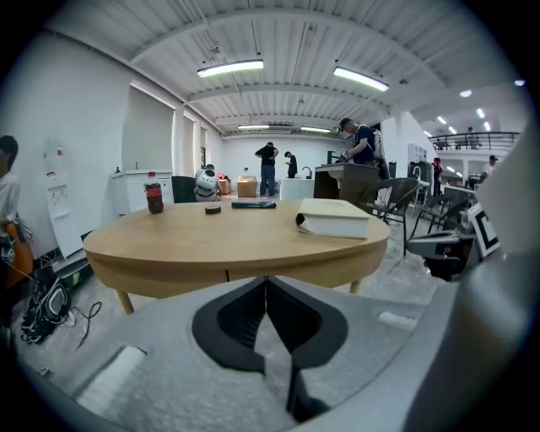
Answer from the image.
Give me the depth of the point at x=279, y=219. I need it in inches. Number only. 14.2
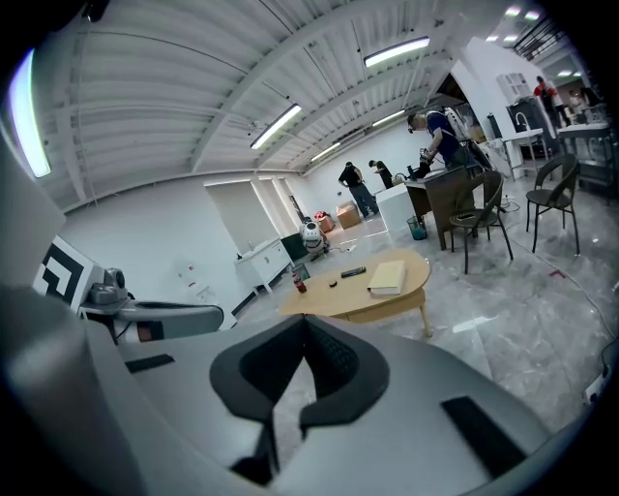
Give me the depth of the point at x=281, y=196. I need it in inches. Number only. 191.6
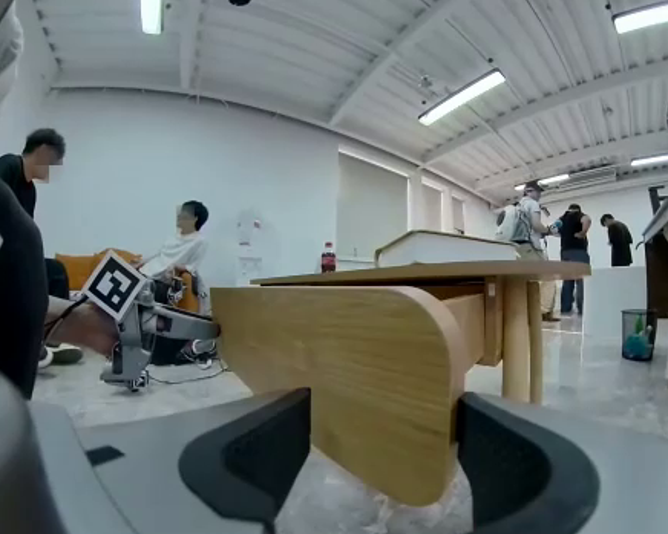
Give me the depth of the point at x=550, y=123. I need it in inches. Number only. 90.2
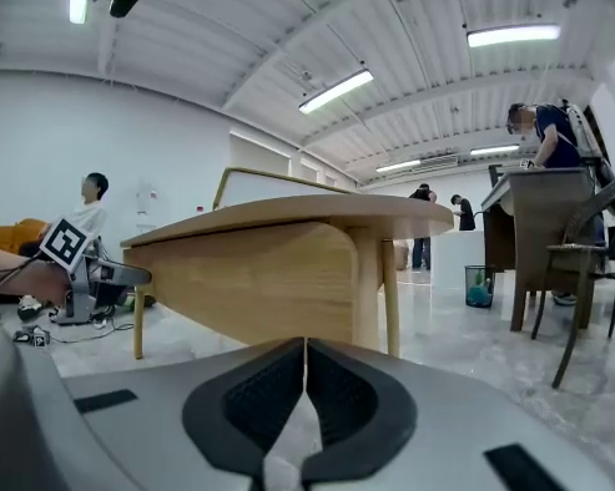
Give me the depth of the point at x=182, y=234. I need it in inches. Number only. 8.0
